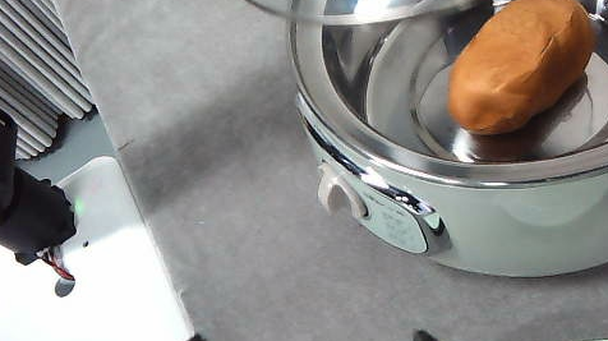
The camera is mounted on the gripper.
The potato — how wide is it in reality?
59 mm
How far away does the potato sit from the point where this was shot?
306 mm
